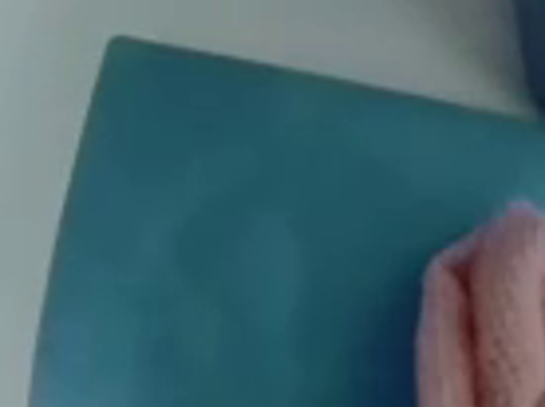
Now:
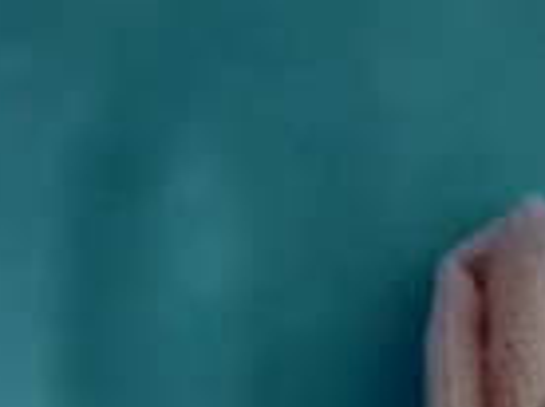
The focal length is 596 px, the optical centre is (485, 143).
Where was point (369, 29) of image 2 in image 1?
out of view
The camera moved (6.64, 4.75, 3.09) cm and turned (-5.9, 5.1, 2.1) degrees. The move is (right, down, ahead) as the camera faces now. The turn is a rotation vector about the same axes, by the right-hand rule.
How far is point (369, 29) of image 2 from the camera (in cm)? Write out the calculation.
In image 1: out of view, so can't triangulate
Estimated depth: about 12.0 cm
